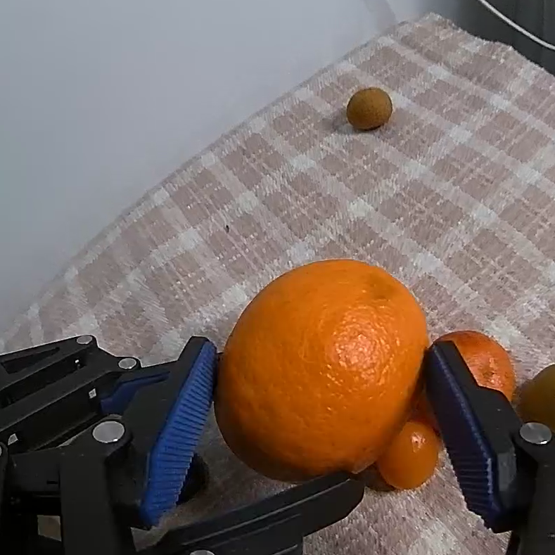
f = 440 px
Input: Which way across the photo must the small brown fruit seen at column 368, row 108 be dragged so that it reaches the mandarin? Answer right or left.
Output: right
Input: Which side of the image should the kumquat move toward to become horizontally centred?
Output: left
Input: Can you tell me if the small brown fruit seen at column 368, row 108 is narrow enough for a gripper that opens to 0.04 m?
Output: Yes
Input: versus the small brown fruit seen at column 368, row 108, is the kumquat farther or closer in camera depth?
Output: closer
